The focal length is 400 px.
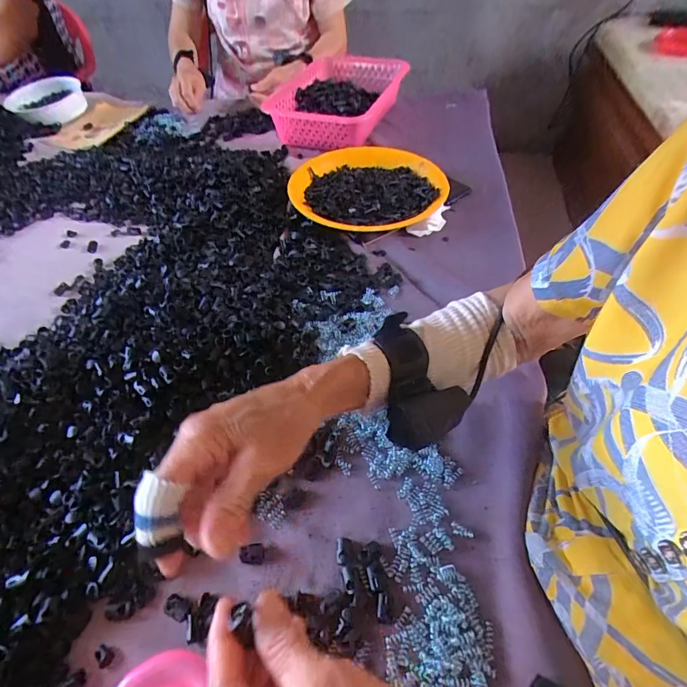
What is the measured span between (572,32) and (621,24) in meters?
0.14

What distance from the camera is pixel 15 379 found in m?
0.39

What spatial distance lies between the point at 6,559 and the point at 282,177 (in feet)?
2.02

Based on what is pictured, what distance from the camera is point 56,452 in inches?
14.87

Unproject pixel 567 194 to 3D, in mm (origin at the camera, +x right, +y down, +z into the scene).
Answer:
(689, -459, 1260)

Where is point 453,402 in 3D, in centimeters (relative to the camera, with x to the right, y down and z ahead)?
(8.8, 4.7, 32.3)

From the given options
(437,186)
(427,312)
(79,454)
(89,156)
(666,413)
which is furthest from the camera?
(89,156)

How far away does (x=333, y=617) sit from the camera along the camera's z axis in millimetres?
301

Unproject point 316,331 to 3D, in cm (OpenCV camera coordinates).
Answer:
(-3.3, -1.5, 47.8)

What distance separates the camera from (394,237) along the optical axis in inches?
23.18

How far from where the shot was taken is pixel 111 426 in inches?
15.05

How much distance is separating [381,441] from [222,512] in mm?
210

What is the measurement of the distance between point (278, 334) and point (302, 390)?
0.20m

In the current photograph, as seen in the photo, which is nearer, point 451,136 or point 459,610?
point 459,610

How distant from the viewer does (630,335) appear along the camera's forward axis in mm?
264

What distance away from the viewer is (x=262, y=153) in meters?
0.78

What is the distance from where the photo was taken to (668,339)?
0.785ft

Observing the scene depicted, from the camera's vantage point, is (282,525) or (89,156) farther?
(89,156)

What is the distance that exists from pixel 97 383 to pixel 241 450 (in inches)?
10.54

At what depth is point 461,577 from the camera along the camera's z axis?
0.32 meters

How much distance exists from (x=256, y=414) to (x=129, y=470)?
216 mm

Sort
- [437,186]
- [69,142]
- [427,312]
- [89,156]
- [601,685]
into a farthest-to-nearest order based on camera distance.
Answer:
1. [69,142]
2. [89,156]
3. [437,186]
4. [427,312]
5. [601,685]

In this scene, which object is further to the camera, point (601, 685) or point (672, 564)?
point (601, 685)
